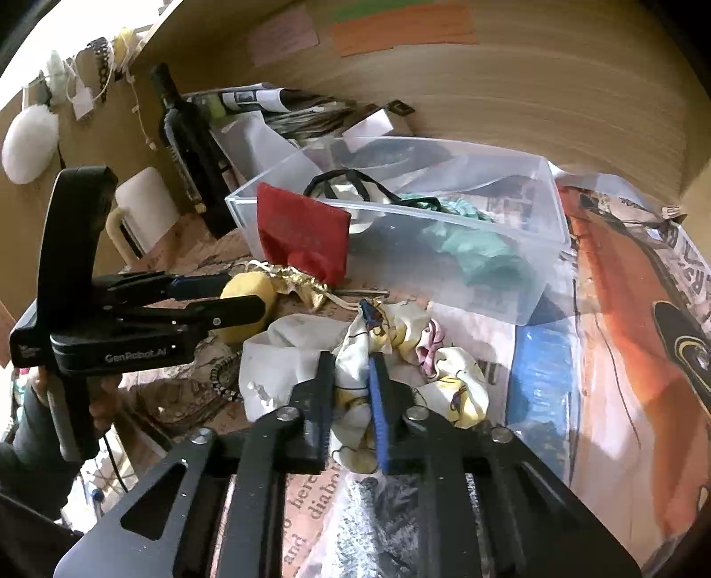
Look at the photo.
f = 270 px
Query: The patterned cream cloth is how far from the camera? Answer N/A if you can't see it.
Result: The camera is 12.1 centimeters from the patterned cream cloth.
